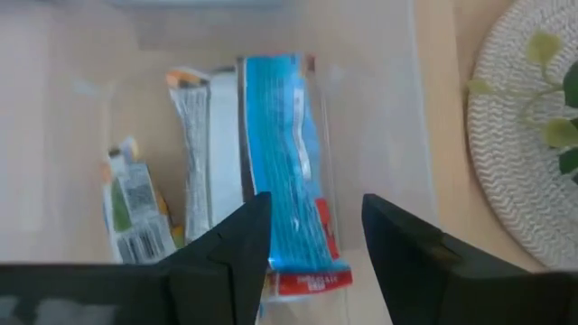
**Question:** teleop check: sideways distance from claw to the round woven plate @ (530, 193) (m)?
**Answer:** I'd say 0.122 meters to the right.

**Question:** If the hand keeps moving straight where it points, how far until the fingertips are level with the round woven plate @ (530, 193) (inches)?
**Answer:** Something like 1.9 inches.

